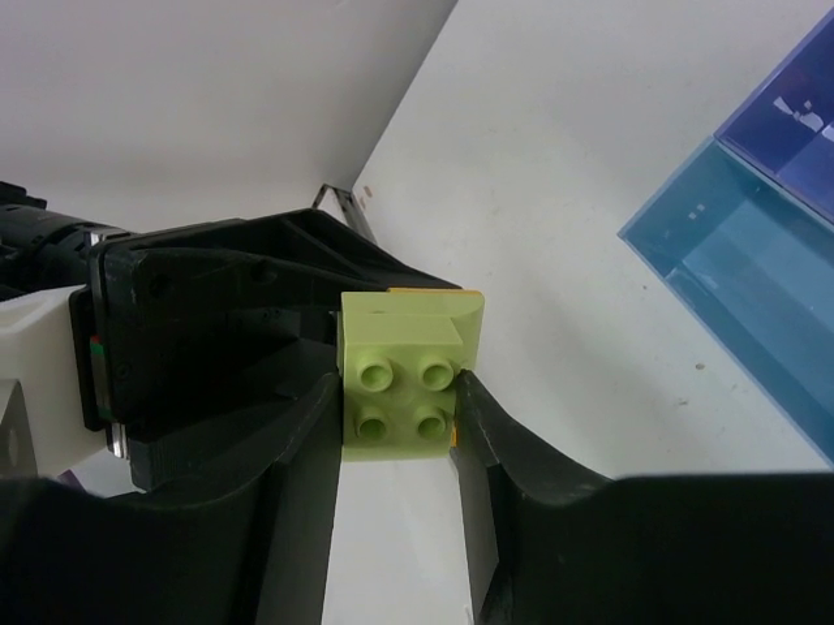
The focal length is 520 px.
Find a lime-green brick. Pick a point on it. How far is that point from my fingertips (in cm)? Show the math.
Where the fingertips would meet: at (401, 382), depth ≈ 14.9 cm
Lime-green brick: at (407, 341), depth ≈ 13.8 cm
Forward = object depth − fingertip depth = 13.8 − 14.9 = -1.1 cm
Right of the fingertips ≈ 0.2 cm
Down from the fingertips ≈ -1.2 cm
Straight-line distance = √(forward² + right² + down²) = √((-1.1)² + 0.2² + (-1.2)²) = 1.6 cm
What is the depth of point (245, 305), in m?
0.17
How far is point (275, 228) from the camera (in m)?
0.20
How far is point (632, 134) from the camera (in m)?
0.41
